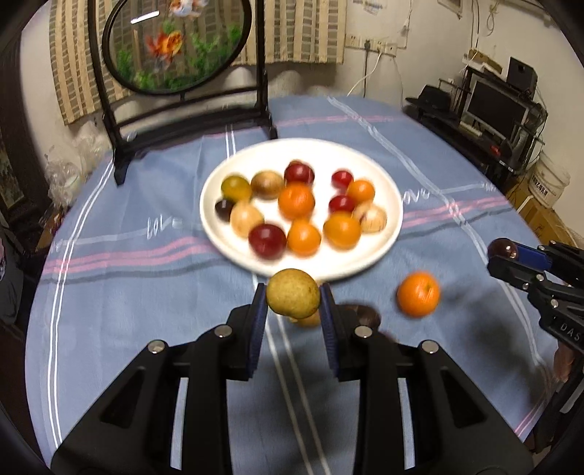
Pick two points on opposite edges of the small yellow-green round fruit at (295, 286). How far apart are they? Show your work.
Physical size ≈ 2.5 cm
Edge pixels: (286, 316), (301, 270)
Size in pixels = √((301 − 286)² + (316 − 270)²) = 48 px
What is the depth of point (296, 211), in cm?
25.4
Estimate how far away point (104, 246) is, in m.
0.242
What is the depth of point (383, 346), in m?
0.068
